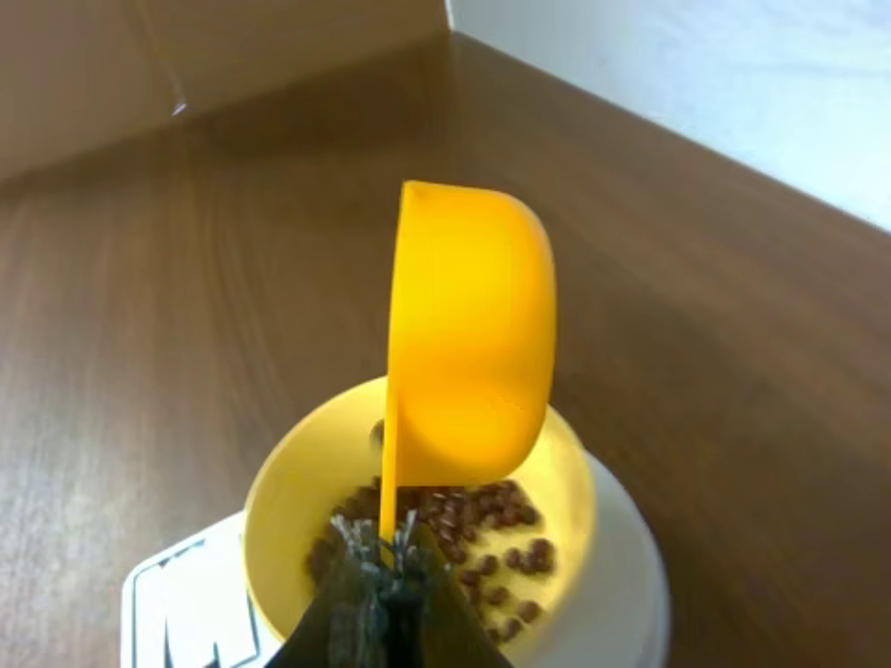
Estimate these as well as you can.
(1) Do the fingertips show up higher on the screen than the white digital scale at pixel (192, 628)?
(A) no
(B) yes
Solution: (B)
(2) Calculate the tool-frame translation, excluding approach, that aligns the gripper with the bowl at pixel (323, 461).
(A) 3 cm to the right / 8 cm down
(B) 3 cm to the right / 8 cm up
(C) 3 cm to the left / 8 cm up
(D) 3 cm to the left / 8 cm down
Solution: (D)
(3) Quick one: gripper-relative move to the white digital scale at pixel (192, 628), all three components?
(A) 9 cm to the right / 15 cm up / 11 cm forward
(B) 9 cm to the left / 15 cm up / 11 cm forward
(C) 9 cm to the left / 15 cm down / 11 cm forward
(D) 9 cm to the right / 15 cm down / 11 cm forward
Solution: (C)
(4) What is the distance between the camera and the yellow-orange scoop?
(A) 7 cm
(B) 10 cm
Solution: (B)
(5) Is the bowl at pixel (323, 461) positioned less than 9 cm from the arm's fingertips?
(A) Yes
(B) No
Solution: (B)
